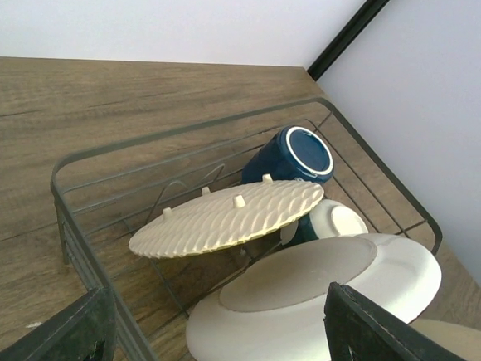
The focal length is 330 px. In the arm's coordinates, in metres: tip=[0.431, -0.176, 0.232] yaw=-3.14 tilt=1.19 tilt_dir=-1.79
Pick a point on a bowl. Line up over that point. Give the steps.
Bowl: pixel (339, 219)
Going straight down, the gripper lands: below the image
Offset right in the image ≈ 0.224 m
Offset up in the image ≈ 0.178 m
Image right, in the arm's axes = (cos(yaw), sin(yaw)) = (cos(-3.14), sin(-3.14)) = (-1.000, -0.002)
Image up, in the arm's axes = (-sin(yaw), cos(yaw)) = (0.002, -1.000)
Move = offset right * image right + offset up * image up = 0.224 * (-1.000, -0.002) + 0.178 * (0.002, -1.000) = (-0.224, -0.178) m
Target = tip + move = (0.431, -0.176) + (-0.224, -0.178) = (0.207, -0.354) m
Length of the move = sqrt((-0.224)^2 + (-0.178)^2) = 0.286 m
Lined up already (within 0.02 m)? 0.286 >= 0.02, so no
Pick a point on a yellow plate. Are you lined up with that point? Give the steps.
Yellow plate: pixel (228, 219)
Going straight down, the gripper lands: below the image
Offset right in the image ≈ 0.052 m
Offset up in the image ≈ 0.099 m
Image right, in the arm's axes = (cos(yaw), sin(yaw)) = (cos(-3.14), sin(-3.14)) = (-1.000, -0.002)
Image up, in the arm's axes = (-sin(yaw), cos(yaw)) = (0.002, -1.000)
Move = offset right * image right + offset up * image up = 0.052 * (-1.000, -0.002) + 0.099 * (0.002, -1.000) = (-0.052, -0.099) m
Target = tip + move = (0.431, -0.176) + (-0.052, -0.099) = (0.379, -0.275) m
Length of the move = sqrt((-0.052)^2 + (-0.099)^2) = 0.112 m
Lined up (within 0.02 m)? 0.112 >= 0.02, so no
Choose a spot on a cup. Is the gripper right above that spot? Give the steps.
Cup: pixel (290, 154)
Going straight down, the gripper lands: below the image
Offset right in the image ≈ 0.148 m
Offset up in the image ≈ 0.230 m
Image right, in the arm's axes = (cos(yaw), sin(yaw)) = (cos(-3.14), sin(-3.14)) = (-1.000, -0.002)
Image up, in the arm's axes = (-sin(yaw), cos(yaw)) = (0.002, -1.000)
Move = offset right * image right + offset up * image up = 0.148 * (-1.000, -0.002) + 0.230 * (0.002, -1.000) = (-0.148, -0.230) m
Target = tip + move = (0.431, -0.176) + (-0.148, -0.230) = (0.283, -0.406) m
Length of the move = sqrt((-0.148)^2 + (-0.230)^2) = 0.274 m
Lined up (within 0.02 m)? 0.274 >= 0.02, so no
